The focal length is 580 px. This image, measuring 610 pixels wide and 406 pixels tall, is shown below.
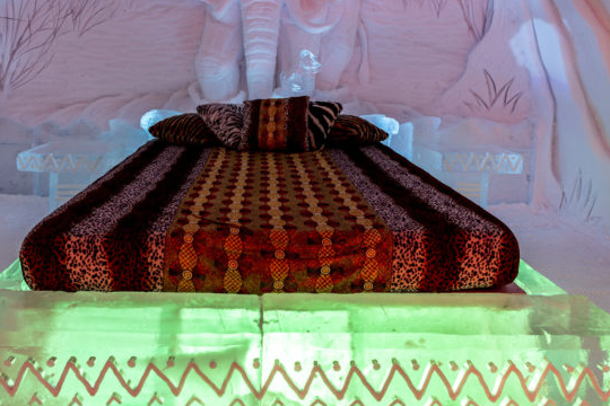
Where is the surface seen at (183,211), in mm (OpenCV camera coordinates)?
(-338, 19, 1592)

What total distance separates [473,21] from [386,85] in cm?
68

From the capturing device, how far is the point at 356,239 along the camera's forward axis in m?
1.44

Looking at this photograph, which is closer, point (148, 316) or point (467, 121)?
point (148, 316)

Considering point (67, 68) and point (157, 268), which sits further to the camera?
point (67, 68)

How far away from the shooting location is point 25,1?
3.35 m

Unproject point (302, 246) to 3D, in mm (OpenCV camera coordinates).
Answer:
(-9, 100, 1417)

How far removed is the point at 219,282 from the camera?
1.39 meters

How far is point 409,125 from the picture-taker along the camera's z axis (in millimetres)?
3605

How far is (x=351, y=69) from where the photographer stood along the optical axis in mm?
3667

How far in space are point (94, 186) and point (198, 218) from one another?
1.94 feet

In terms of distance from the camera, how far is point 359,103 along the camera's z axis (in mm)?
3684

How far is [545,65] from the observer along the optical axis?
350cm

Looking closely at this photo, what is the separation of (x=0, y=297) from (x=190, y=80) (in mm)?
2499

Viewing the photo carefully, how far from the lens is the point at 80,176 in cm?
319

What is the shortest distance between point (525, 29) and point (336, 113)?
1467mm

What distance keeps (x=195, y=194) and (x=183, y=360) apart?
71 centimetres

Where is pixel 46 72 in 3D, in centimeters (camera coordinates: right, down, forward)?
(-164, -83, 350)

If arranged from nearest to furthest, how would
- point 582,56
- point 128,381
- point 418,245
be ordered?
1. point 128,381
2. point 418,245
3. point 582,56

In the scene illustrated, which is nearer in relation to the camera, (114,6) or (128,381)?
(128,381)

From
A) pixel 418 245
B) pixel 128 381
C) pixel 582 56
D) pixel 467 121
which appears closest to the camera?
pixel 128 381

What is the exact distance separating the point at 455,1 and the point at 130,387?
321 centimetres

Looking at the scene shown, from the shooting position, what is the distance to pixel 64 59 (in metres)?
3.49
